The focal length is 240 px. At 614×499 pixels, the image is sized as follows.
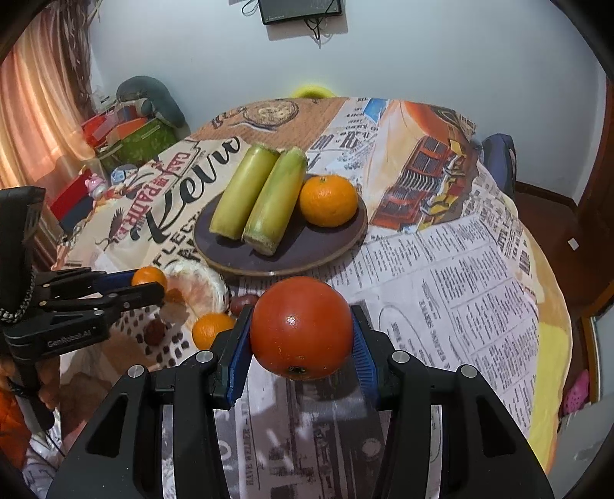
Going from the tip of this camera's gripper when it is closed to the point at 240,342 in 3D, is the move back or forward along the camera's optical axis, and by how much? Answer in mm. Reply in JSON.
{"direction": "back", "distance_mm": 44}

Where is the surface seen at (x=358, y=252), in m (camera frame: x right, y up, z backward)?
(0.057, 0.002, -0.226)

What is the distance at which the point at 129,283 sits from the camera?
0.567ft

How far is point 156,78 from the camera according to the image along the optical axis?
1049 mm

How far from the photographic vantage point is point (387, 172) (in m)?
0.300

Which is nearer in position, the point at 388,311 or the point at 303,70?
the point at 388,311

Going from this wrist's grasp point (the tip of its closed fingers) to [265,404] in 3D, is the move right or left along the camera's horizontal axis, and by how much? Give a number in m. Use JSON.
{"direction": "left", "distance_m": 0.025}

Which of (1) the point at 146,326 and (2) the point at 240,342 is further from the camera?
(1) the point at 146,326

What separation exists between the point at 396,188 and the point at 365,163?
2.86 inches

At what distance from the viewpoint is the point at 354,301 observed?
19.5 cm

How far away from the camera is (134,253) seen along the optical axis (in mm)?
277

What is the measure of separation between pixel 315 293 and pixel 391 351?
0.039 metres

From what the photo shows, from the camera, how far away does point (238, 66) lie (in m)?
0.994

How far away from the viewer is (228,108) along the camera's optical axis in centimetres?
120.8

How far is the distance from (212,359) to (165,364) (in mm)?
139

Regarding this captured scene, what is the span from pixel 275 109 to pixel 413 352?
57.5 cm

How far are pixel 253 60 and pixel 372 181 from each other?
1.222 metres

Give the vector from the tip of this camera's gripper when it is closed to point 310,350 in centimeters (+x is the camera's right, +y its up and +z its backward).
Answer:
(0.3, 0.0, 4.5)

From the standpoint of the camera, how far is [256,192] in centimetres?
23.2

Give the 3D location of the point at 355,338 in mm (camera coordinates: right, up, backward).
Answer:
(24, -36, -96)

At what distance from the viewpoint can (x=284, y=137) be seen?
1.411 ft

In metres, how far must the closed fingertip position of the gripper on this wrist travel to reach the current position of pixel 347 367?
0.062

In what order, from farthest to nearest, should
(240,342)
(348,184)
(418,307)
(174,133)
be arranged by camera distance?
1. (174,133)
2. (348,184)
3. (418,307)
4. (240,342)

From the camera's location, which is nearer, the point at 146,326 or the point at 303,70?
the point at 146,326

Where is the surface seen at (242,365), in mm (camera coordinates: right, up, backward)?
(-21, -41, -80)

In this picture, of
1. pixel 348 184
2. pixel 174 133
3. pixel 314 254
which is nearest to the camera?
pixel 314 254

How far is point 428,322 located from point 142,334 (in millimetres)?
263
